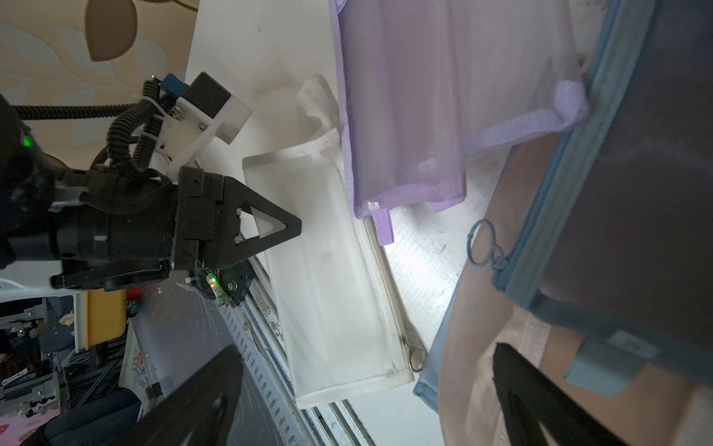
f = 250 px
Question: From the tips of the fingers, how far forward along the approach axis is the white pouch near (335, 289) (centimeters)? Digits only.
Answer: 12

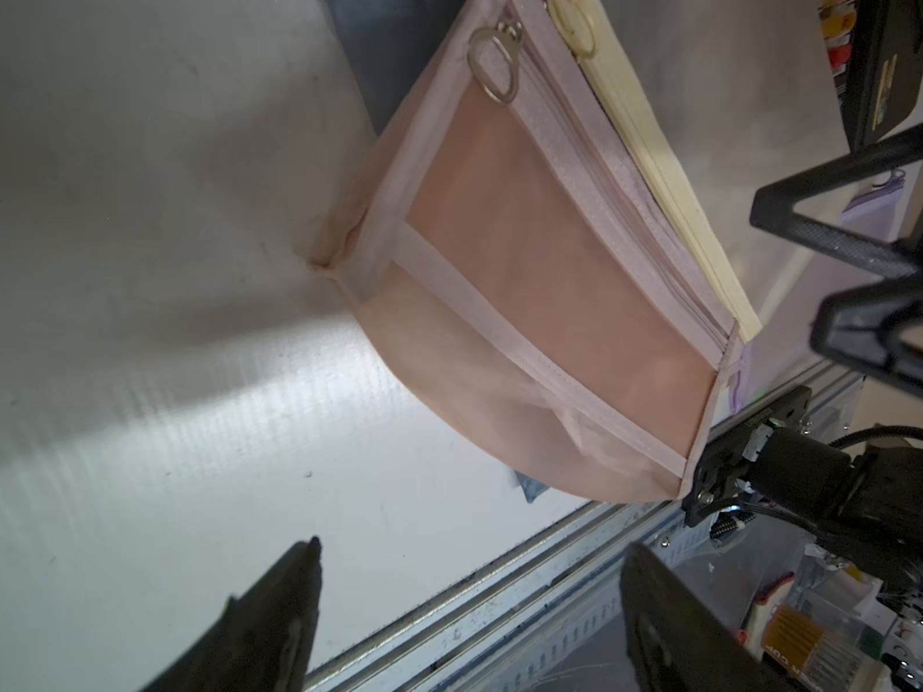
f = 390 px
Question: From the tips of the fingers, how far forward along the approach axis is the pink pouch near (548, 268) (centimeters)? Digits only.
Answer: 9

